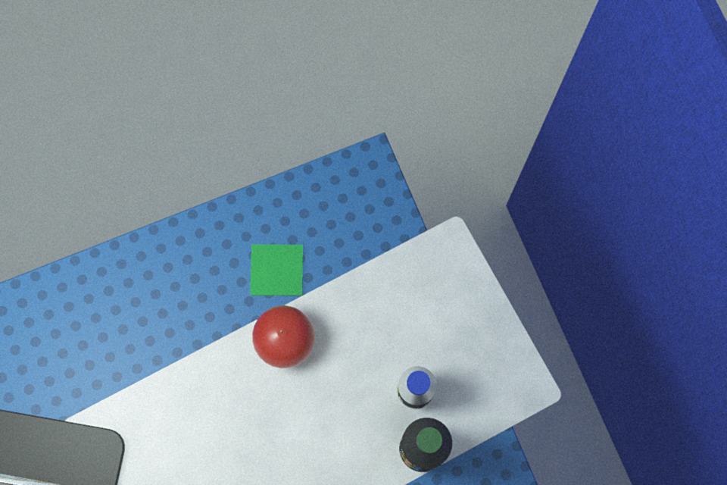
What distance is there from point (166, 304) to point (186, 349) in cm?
7.0

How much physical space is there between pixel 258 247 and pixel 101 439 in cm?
33.4

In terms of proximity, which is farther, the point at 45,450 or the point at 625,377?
the point at 625,377

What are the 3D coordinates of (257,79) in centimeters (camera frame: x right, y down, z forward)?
(-23.8, -36.5, 263.6)

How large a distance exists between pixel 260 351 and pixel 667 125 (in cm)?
59.9

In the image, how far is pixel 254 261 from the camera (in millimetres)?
1636

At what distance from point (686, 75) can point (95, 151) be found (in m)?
1.566

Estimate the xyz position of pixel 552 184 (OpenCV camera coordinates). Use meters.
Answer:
(0.341, -0.105, 2.126)

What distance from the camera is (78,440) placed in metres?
1.574

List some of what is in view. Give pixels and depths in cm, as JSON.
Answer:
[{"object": "bottle", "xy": [425, 445], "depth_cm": 140.2}]

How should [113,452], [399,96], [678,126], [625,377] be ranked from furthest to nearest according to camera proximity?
1. [399,96]
2. [625,377]
3. [113,452]
4. [678,126]

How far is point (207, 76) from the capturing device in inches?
103.86

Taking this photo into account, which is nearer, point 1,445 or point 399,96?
point 1,445

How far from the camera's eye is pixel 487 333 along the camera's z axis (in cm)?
161.6

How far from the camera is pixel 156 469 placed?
1575 millimetres

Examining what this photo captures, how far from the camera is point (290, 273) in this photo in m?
1.632

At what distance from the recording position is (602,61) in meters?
1.623

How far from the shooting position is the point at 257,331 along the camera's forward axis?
1.551 meters
